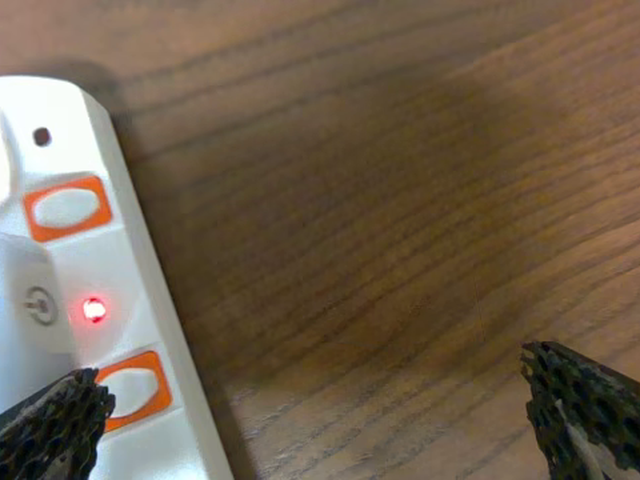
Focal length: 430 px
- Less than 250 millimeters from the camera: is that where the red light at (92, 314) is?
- Yep.
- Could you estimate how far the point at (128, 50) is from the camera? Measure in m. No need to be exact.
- Approximately 0.15 meters.
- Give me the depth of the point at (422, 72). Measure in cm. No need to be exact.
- Approximately 15 centimeters.
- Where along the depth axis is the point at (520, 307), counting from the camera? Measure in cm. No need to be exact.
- Approximately 13 centimeters.
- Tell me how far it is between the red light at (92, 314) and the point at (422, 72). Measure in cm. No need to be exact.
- Approximately 13 centimeters.
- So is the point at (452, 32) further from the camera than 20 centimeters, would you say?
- Nope.
